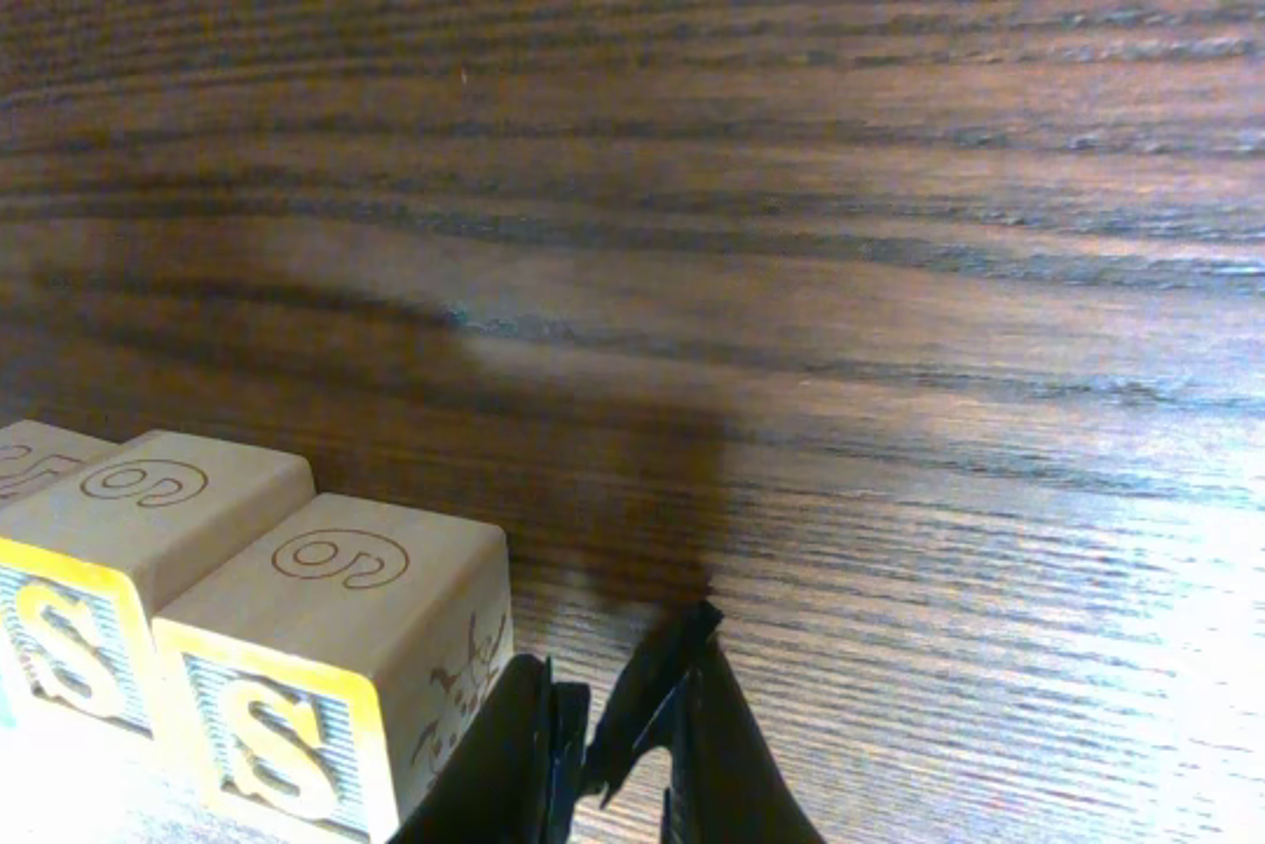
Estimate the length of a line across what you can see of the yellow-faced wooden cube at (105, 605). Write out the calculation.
Real size ≈ 4.0 cm
Edge pixels: (1, 657), (284, 517)
Apparent size = √((284 - 1)² + (657 - 517)²) = 316 px
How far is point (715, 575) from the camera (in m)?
0.093
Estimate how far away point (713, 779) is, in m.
0.059
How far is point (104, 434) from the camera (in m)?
0.124
